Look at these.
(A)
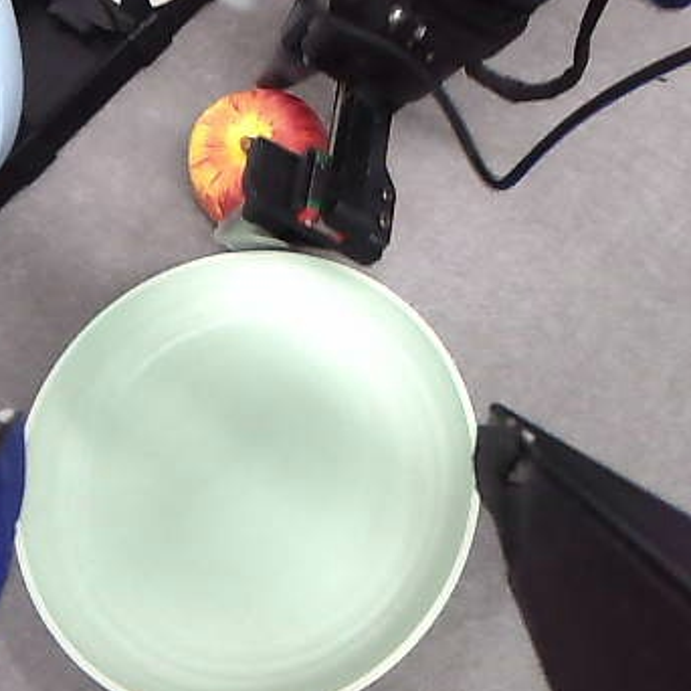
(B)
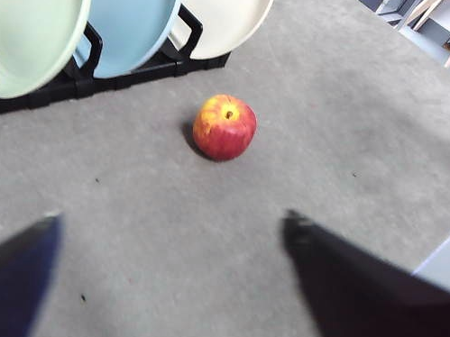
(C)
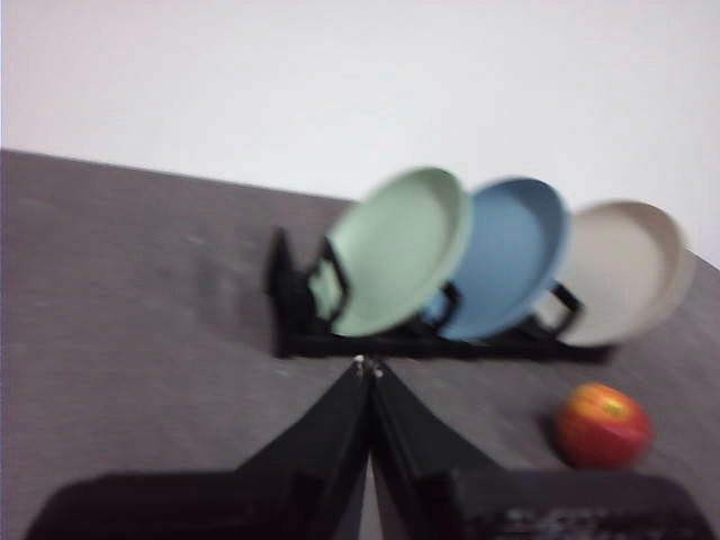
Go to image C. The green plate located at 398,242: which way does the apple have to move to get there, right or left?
left
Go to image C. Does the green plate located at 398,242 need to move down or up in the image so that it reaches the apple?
down
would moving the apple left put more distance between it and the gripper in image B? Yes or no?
No
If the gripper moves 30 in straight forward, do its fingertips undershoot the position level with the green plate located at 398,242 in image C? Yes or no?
No
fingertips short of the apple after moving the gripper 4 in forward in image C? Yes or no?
Yes
